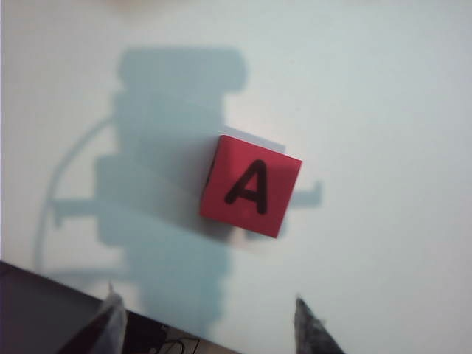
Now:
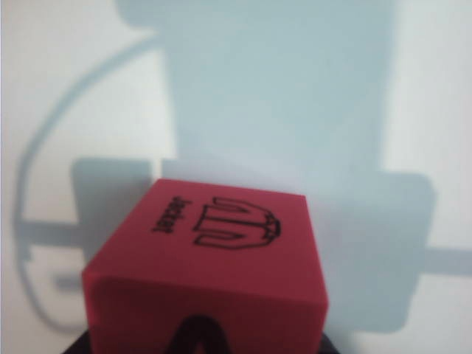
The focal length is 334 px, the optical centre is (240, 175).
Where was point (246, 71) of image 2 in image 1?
[260, 54]
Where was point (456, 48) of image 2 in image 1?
[342, 62]
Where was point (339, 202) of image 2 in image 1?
[292, 122]
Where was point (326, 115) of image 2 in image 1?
[290, 80]
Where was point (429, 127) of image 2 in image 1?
[330, 92]
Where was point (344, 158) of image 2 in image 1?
[296, 101]
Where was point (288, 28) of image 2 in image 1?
[280, 40]
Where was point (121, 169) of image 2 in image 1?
[189, 89]
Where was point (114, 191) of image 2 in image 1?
[182, 100]
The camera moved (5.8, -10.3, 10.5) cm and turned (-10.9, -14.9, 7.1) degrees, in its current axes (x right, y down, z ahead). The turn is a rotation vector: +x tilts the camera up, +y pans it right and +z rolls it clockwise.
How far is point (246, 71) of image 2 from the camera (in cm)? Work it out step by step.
Match in image 1: (260, 54)
Lens distortion: small
Without the rotation = (260, 54) rotated by (10.9, 14.9, -7.1) degrees = (335, -40)
Parallax in y = -40 - 71 = -111 px
Pixels from centre = -40 - 175 = -215 px
Depth = (focal length * move down - pixels from centre * move ahead) / parallax = (334 * (-10.3) - (-215) * 10.5) / (-111) = (-3440.2 - (-2257.5)) / (-111) = -1182.7 / (-111) = 10.7 cm
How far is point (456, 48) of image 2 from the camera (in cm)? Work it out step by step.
Match in image 1: (342, 62)
Lens distortion: small
Without the rotation = (342, 62) rotated by (10.9, 14.9, -7.1) degrees = (441, -57)
Parallax in y = -57 - 48 = -105 px
Pixels from centre = -57 - 175 = -232 px
Depth = (focal length * move down - pixels from centre * move ahead) / parallax = (334 * (-10.3) - (-232) * 10.5) / (-105) = (-3440.2 - (-2436)) / (-105) = -1004.2 / (-105) = 9.6 cm
